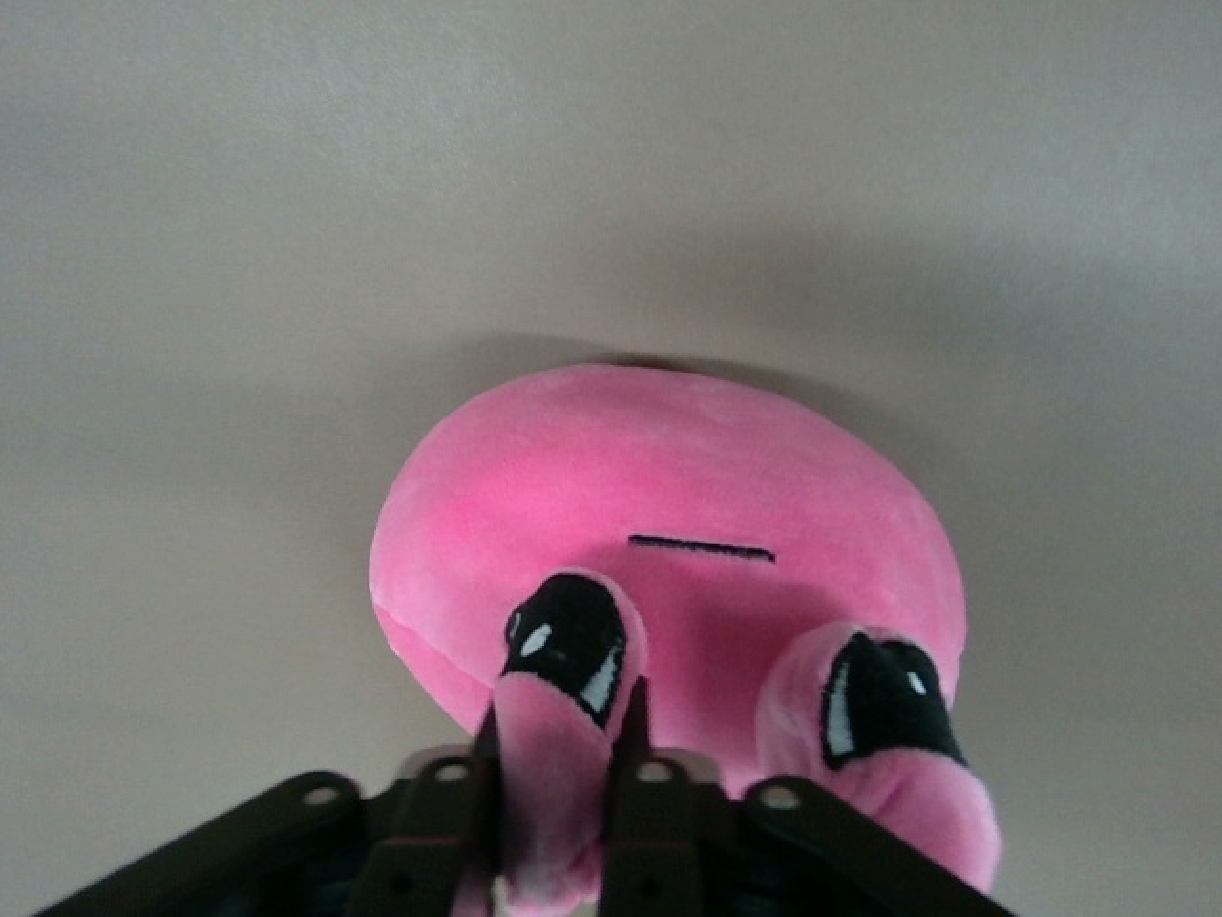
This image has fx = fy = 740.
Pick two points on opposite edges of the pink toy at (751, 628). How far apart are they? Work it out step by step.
Physical size ≈ 15.7 cm
Opposite edges: (394, 649), (964, 616)
Apparent size = √((964 − 394)² + (649 − 616)²) = 571 px
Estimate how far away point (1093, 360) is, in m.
0.285
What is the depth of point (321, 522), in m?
0.320
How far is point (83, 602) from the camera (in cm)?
33.9
